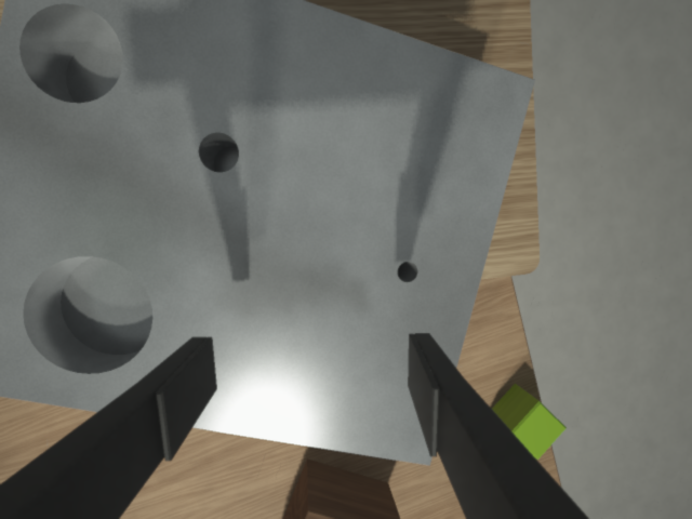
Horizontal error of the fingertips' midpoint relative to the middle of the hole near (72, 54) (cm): 13.8 centimeters
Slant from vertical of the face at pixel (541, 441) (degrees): 90 deg
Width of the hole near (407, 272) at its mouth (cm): 0.9 centimeters
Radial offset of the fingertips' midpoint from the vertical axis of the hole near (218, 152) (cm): 8.0 centimeters
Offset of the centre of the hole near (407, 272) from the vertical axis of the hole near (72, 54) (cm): 15.7 centimeters
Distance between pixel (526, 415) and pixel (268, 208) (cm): 21.0 centimeters
